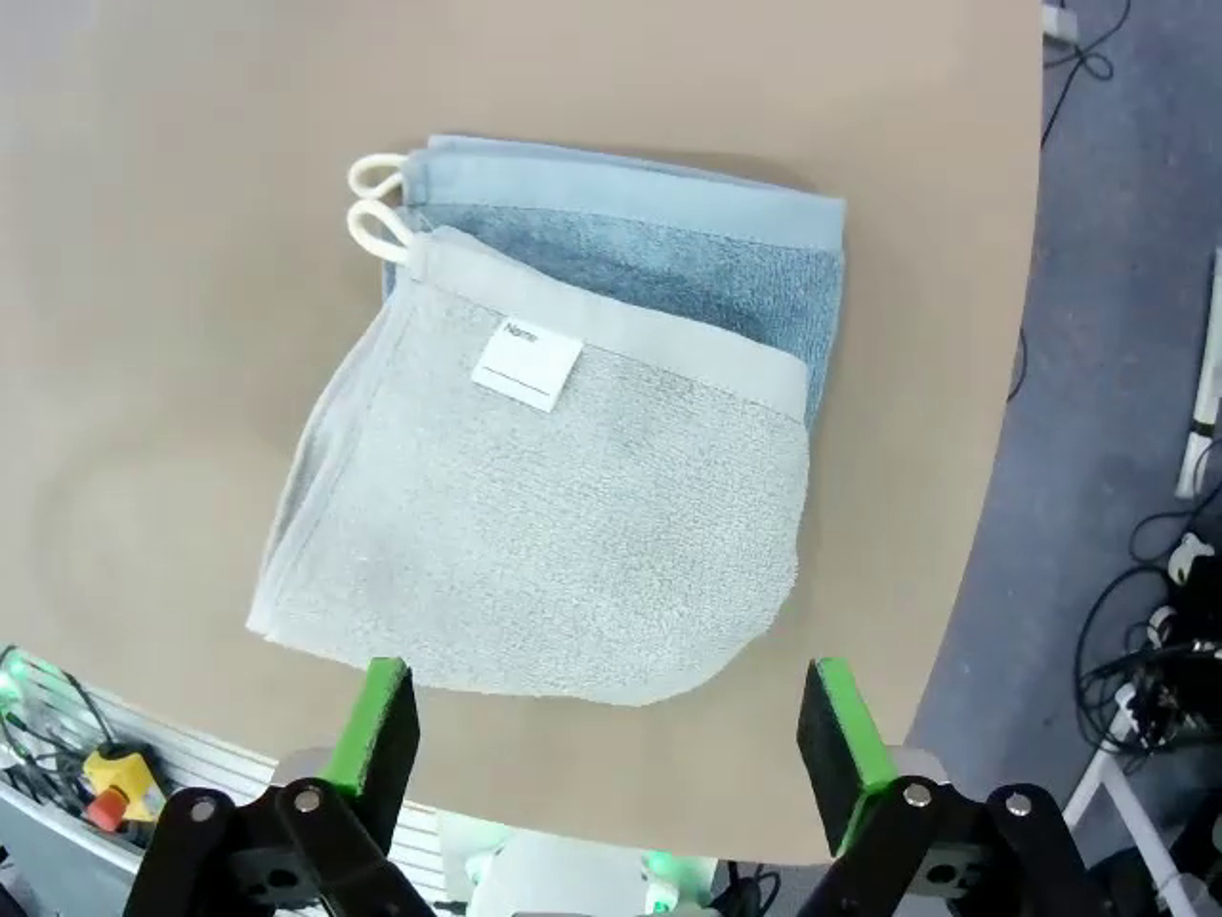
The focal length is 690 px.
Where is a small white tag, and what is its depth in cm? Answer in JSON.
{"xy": [527, 365], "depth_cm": 22.5}
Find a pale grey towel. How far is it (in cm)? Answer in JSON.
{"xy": [543, 516], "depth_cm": 22.3}
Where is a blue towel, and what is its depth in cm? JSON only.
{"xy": [671, 237], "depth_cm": 23.4}
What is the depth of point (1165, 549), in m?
1.119
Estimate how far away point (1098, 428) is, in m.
1.079
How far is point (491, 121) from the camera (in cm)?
24.8
